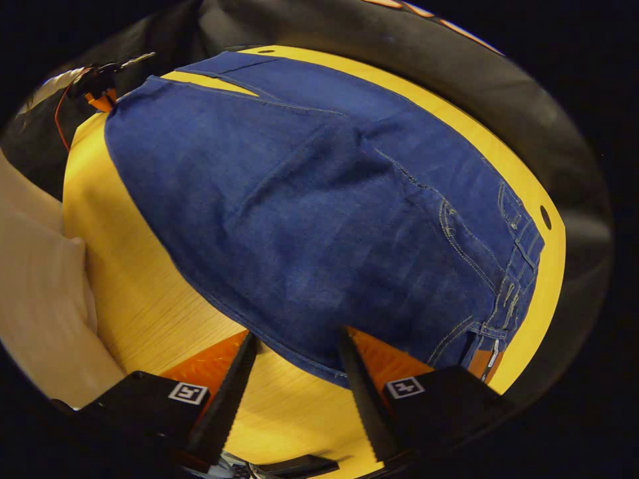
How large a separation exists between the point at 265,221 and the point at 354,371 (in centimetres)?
12.9

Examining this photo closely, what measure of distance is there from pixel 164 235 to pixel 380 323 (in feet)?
0.64

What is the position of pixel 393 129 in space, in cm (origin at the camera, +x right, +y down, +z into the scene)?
(8.8, -14.0, 20.0)

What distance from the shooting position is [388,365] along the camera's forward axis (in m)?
0.09

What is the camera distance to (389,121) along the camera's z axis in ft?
0.66

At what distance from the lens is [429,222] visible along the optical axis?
0.17m

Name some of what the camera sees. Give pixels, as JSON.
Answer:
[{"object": "waist", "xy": [505, 279]}]

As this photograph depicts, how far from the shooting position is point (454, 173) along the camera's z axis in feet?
0.64

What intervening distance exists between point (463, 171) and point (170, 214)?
0.32 m

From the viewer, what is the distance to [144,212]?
0.496ft

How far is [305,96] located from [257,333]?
11.50 inches

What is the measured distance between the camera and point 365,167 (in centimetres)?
17.4

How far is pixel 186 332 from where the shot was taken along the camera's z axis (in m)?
0.13

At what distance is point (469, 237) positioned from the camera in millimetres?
168

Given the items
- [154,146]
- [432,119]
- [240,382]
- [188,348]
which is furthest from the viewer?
[432,119]

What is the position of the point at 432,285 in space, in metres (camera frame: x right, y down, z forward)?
(0.096, 0.042, 0.156)

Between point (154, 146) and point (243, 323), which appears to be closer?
point (243, 323)

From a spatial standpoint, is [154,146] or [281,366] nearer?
[281,366]
